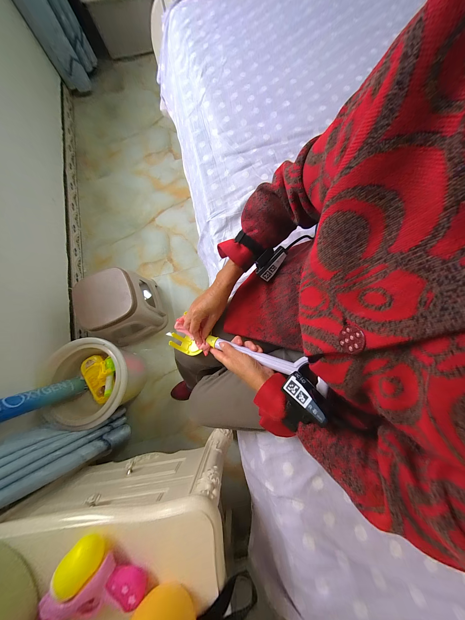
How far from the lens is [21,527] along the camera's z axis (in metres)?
0.32

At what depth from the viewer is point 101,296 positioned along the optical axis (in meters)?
0.80

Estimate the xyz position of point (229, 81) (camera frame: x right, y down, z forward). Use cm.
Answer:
(-1.0, -73.4, 63.8)

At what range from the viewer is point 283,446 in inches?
16.25

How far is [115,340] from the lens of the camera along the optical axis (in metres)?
0.91

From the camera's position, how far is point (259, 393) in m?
0.31

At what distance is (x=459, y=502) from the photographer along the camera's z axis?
171 millimetres

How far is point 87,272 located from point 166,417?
861mm

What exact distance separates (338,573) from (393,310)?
1.576ft

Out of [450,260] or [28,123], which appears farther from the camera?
[28,123]

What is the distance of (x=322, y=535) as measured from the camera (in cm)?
35.9

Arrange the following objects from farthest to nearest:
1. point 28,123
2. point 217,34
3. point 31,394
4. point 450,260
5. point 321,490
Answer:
1. point 28,123
2. point 217,34
3. point 31,394
4. point 321,490
5. point 450,260

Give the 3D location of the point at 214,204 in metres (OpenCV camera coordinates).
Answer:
(-0.052, -0.309, 0.578)

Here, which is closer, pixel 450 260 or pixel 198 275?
pixel 450 260

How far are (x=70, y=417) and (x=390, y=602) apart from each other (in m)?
0.92

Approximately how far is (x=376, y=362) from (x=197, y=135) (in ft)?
2.58

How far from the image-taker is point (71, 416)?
2.310 ft

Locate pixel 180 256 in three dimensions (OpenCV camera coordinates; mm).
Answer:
(-283, -295, 1085)

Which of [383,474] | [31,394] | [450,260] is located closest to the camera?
[450,260]

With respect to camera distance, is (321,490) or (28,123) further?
(28,123)

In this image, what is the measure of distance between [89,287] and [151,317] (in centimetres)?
26.1

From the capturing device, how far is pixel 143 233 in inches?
42.75

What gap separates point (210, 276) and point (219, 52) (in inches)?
29.50
